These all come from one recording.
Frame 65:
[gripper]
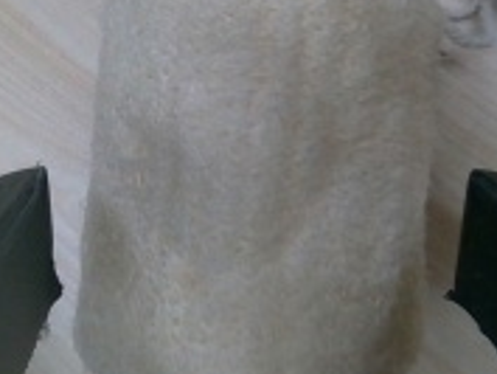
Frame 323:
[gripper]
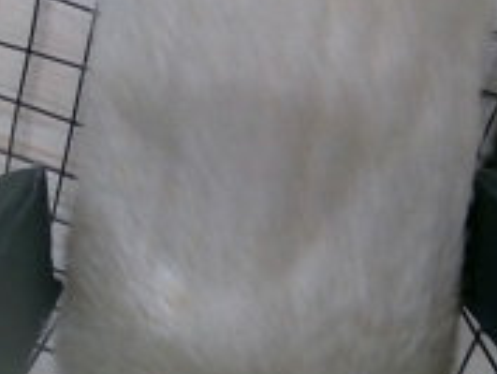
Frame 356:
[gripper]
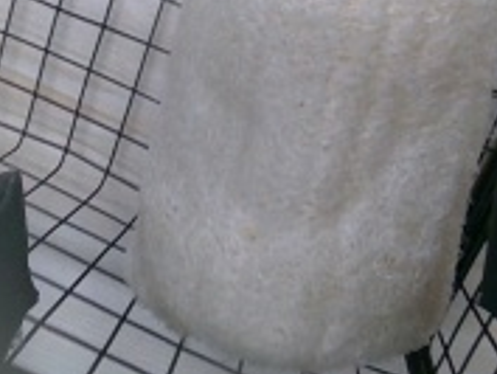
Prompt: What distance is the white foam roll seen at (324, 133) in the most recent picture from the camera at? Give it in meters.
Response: 0.099

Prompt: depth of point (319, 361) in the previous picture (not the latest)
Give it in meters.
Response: 0.080

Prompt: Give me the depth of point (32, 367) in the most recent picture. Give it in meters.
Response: 0.188

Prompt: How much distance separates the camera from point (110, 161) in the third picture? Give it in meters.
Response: 0.169

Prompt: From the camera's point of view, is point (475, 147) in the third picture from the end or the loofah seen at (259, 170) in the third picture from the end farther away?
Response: point (475, 147) in the third picture from the end

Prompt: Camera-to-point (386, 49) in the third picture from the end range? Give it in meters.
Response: 0.079

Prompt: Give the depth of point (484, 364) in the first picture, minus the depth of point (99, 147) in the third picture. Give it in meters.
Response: -0.024

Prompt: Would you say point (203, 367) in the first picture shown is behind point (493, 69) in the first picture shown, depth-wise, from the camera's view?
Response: No.

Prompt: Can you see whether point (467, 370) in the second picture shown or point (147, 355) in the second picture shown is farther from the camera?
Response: point (467, 370) in the second picture shown

